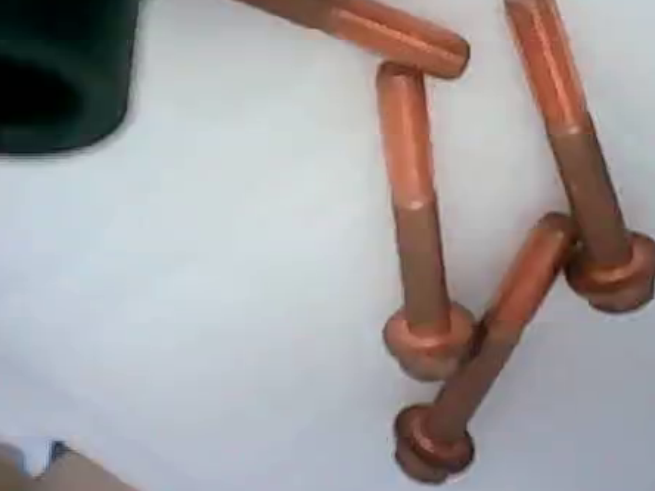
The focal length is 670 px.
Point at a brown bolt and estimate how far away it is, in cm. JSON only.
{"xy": [432, 440], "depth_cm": 15.4}
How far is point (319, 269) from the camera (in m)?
0.164
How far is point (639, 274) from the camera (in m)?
0.147
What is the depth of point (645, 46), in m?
0.151
